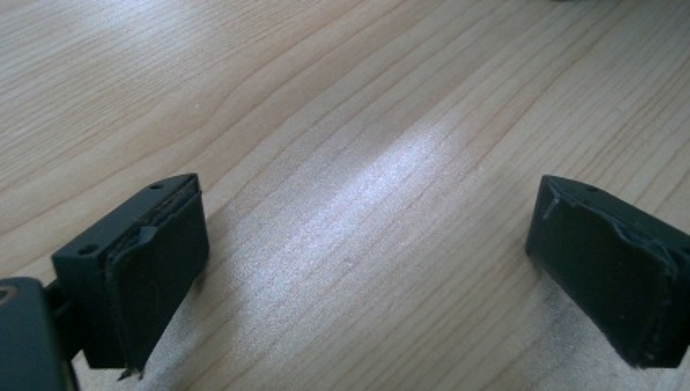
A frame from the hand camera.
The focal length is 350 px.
Which of the surface at 95,166 and the surface at 103,222 is the camera farther from?
surface at 95,166
depth of the surface at 383,367
(in cm)
8.8
Which is the more distant of the surface at 249,61 and the surface at 295,207?
surface at 249,61
How far is the surface at 5,176 from me, looking through this camera? (in cm)
10.6
